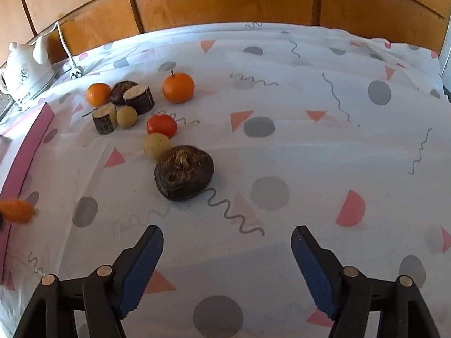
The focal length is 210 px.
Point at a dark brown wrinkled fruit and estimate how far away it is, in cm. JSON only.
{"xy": [185, 173], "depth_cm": 15.5}
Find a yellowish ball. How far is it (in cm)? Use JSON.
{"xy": [156, 145], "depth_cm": 18.1}
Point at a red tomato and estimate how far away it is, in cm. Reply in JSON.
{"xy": [161, 125], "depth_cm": 19.7}
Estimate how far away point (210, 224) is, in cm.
15.2
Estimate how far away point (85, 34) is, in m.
0.38
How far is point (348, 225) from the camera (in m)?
0.14
